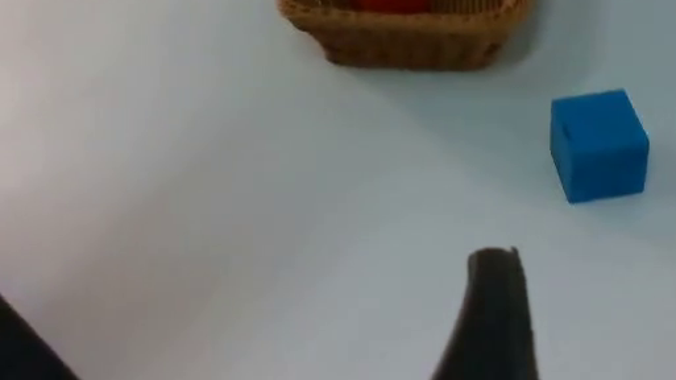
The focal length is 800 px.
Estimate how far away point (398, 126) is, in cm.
58.9
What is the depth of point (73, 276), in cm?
51.8
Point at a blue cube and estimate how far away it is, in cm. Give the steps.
Pixel: (598, 137)
Edges: (591, 94), (608, 197)
Size in pixels = sqrt((608 - 591)^2 + (197 - 94)^2) = 104 px
Real size ≈ 6.7 cm
Distance from the camera = focal length * real size / size in pixels = 800 * 6.7 / 104 = 51.5 cm
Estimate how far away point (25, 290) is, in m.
0.51
